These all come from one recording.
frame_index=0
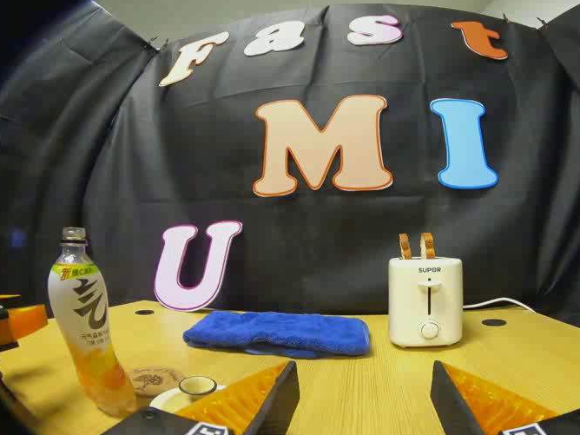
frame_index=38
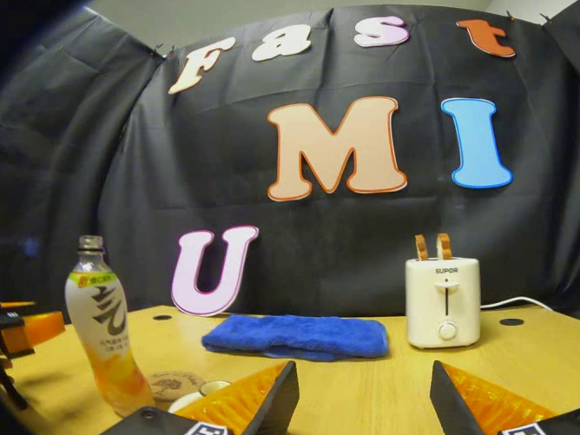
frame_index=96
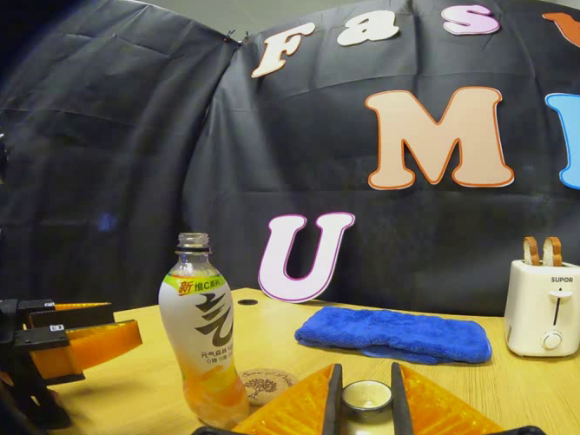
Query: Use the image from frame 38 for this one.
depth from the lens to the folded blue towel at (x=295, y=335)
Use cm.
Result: 45.0
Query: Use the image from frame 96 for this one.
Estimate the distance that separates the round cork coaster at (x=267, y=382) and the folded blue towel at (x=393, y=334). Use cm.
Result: 22.4
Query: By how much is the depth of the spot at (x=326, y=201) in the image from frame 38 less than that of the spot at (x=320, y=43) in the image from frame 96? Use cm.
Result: 14.4
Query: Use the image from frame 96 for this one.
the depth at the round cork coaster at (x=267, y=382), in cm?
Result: 31.6
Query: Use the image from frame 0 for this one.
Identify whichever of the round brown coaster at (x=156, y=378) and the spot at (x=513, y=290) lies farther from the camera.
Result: spot at (x=513, y=290)
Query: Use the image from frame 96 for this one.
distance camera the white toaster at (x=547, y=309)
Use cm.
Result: 26.8
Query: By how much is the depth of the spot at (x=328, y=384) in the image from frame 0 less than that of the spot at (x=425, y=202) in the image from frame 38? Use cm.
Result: 35.6
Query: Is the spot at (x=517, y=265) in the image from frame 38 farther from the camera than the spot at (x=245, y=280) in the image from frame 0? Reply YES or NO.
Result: NO
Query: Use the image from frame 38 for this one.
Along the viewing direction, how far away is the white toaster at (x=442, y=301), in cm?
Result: 39.1
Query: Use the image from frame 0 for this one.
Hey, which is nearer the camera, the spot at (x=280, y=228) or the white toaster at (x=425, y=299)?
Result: white toaster at (x=425, y=299)
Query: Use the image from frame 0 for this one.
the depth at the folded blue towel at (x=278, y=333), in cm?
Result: 44.6
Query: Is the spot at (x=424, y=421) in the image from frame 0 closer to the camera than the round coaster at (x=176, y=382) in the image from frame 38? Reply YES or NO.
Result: YES
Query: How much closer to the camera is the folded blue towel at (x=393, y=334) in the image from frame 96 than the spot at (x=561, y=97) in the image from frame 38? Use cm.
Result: 9.4
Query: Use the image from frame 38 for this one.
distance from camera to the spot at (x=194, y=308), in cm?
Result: 77.1
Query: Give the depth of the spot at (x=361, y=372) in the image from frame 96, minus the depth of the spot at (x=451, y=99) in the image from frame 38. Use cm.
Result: -31.3
